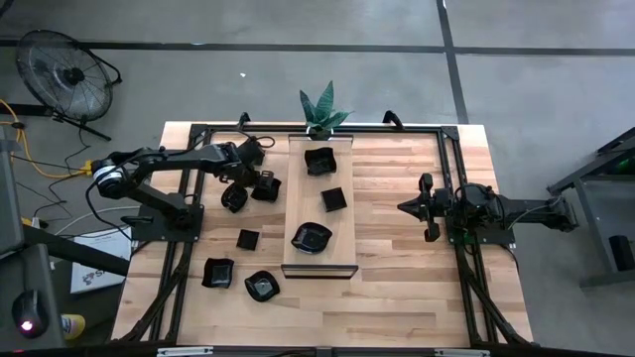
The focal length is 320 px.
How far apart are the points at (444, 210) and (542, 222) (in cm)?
35.8
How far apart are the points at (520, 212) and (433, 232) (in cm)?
25.4
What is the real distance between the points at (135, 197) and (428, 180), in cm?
76.2
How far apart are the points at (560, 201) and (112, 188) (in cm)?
111.0
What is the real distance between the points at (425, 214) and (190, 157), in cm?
62.4
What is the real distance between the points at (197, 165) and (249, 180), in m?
0.21
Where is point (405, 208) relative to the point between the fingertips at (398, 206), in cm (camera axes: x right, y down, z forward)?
1.6, 0.4, -1.2
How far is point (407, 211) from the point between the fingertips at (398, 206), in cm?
2.8
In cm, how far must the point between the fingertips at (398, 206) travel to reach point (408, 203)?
2.8
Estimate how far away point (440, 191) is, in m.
0.82
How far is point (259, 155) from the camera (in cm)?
90.7
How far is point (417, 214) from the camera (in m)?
0.89
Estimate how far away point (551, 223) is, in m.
0.91
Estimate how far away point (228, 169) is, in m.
0.86
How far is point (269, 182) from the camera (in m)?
0.97
